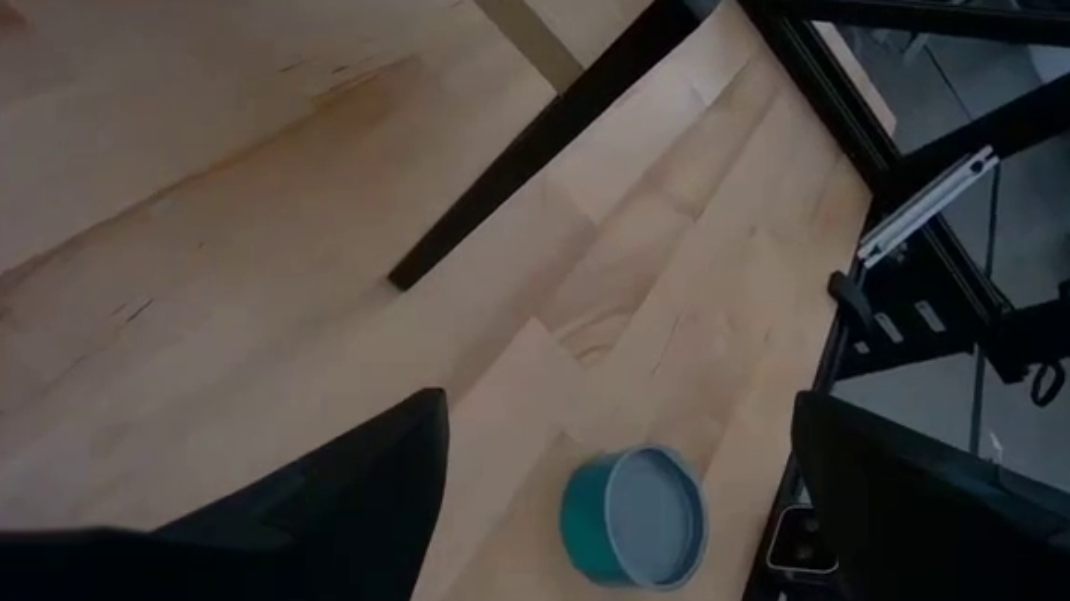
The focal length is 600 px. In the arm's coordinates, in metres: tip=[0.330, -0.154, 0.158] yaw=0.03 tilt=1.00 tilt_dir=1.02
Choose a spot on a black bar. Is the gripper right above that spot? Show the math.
Black bar: at (665, 23)
Going straight down, the gripper lands at: (323, 506)
Error right in the image ~ -0.002 m
Error up in the image ~ 0.086 m
Image right, in the arm's axes = (cos(yaw), sin(yaw)) = (cos(0.03), sin(0.03)) = (1.000, 0.030)
Image up, in the arm's axes = (-sin(yaw), cos(yaw)) = (-0.030, 1.000)
Move = error right * image right + error up * image up = -0.002 * (1.000, 0.030) + 0.086 * (-0.030, 1.000) = (-0.005, 0.086) m
Target = tip + move = (0.330, -0.154) + (-0.005, 0.086) = (0.325, -0.068) m
Length of the move = sqrt((-0.005)**2 + 0.086**2) = 0.086 m
Lined up (within 0.02 m)? 0.086 >= 0.02, so no
